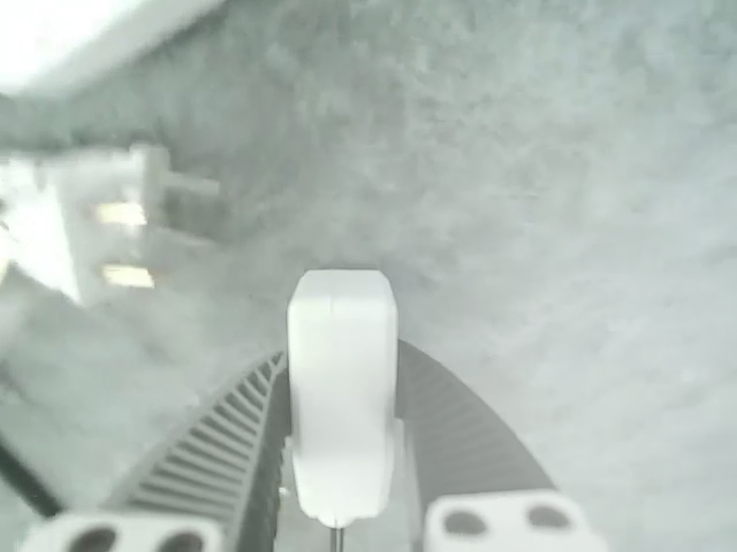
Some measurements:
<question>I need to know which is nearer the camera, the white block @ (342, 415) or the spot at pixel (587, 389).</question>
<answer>the white block @ (342, 415)</answer>
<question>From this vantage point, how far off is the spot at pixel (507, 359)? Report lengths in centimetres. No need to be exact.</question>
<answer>13cm</answer>
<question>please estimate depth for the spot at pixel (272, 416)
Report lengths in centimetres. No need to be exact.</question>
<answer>10cm</answer>
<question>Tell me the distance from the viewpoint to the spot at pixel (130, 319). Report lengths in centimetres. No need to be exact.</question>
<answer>13cm</answer>
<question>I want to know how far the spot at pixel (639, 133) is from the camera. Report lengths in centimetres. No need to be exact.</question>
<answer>12cm</answer>
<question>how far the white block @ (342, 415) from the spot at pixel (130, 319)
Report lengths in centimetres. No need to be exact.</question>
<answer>6cm</answer>
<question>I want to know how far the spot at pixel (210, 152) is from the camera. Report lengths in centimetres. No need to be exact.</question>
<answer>12cm</answer>
